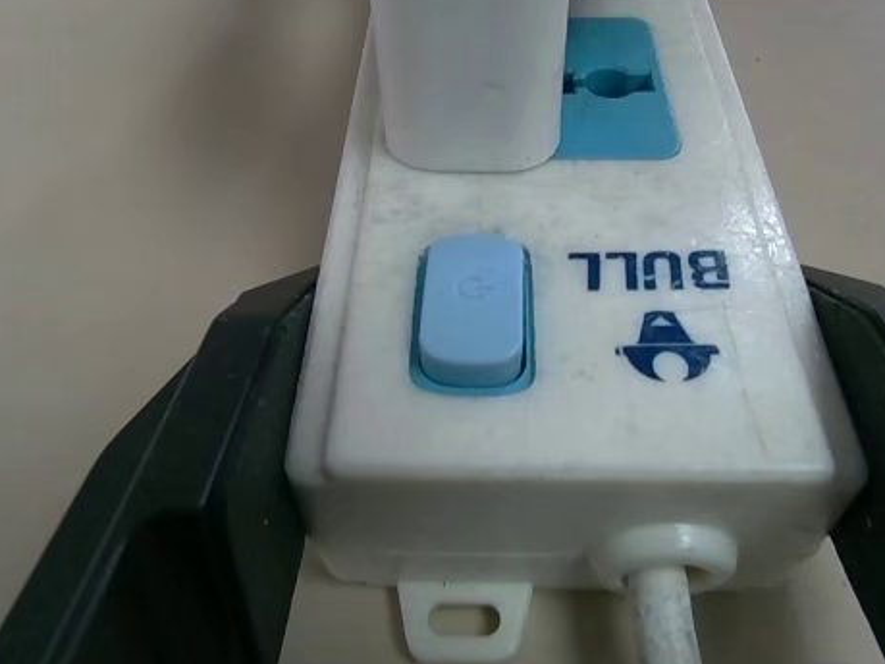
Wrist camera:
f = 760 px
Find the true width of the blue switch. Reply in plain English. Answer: The real-world width of the blue switch is close to 12 millimetres.
